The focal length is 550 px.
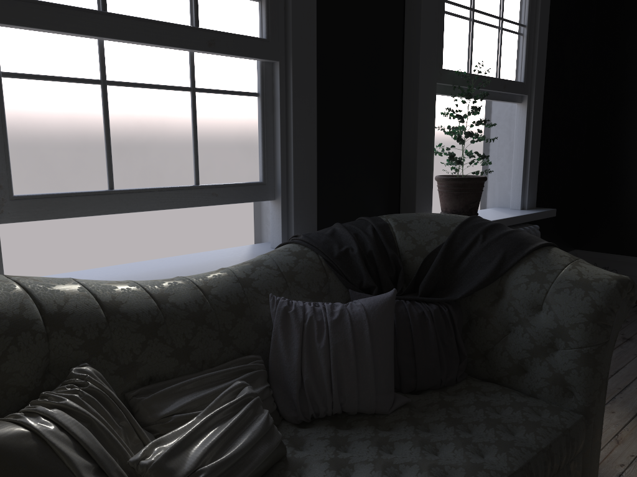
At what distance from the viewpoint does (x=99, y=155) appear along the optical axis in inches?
92.1

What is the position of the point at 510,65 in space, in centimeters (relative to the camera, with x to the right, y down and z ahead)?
(157, -151, 451)

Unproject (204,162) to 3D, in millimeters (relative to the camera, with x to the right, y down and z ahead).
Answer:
(-556, -427, 2701)

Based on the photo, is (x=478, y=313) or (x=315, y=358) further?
(x=478, y=313)

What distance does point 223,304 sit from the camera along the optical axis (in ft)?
7.01

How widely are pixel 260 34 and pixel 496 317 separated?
1.78m

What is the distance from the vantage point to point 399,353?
2288 mm

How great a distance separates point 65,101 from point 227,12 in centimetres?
89

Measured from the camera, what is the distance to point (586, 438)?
2220 millimetres

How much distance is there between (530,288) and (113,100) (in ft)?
6.41

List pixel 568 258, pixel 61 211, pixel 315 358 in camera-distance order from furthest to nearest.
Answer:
1. pixel 568 258
2. pixel 61 211
3. pixel 315 358

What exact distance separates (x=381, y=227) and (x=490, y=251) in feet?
1.68

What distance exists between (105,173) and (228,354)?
0.97 meters

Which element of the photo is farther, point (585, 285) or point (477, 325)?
point (477, 325)

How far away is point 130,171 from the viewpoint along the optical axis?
2446 millimetres

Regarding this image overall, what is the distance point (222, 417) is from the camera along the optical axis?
66.4 inches

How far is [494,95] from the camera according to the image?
4445 millimetres

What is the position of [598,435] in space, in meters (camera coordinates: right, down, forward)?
(1.15, 0.77, 2.26)

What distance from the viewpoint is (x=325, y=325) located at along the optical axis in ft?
6.91

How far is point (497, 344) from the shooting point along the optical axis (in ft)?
8.05

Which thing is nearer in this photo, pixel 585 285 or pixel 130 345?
pixel 130 345

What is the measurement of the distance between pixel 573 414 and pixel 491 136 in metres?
3.45

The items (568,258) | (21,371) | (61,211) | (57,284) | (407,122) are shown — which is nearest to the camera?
(21,371)
